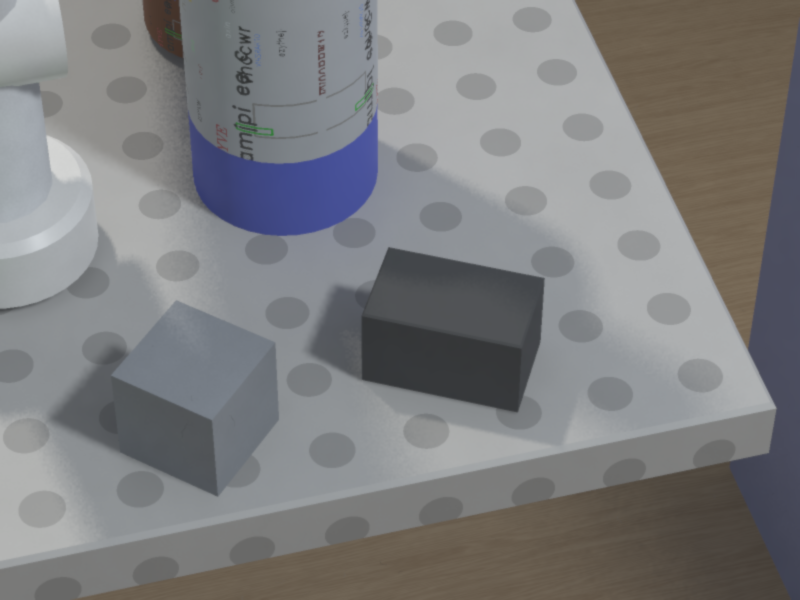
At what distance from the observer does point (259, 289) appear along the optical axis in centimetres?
97.7

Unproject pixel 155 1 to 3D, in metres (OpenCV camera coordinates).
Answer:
(-0.103, -0.126, 1.051)

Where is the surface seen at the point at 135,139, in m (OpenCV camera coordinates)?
(-0.110, -0.067, 1.036)

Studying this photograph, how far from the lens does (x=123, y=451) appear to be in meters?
0.918

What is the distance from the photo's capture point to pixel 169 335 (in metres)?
0.902

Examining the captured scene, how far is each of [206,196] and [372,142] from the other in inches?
2.79

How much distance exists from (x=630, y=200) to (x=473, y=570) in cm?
105.9

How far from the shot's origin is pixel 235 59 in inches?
36.77

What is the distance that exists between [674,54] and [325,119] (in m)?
1.564

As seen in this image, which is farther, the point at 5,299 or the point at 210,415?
the point at 5,299

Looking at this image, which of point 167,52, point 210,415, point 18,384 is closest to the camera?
point 210,415

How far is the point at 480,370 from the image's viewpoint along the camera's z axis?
0.921 metres

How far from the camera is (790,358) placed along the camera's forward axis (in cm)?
191.0

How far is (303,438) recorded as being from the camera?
924 millimetres

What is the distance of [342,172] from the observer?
0.984 metres

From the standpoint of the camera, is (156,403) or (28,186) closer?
(156,403)

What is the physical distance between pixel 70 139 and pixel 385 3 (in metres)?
0.158
